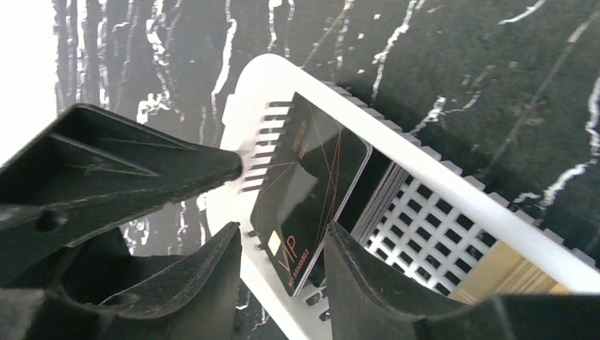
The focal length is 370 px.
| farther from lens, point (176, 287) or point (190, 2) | point (190, 2) |
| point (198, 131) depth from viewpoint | 26.7 centimeters |
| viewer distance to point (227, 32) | 22.6 centimeters |
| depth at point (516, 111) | 13.0 centimeters |
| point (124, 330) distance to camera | 4.3 centimeters |
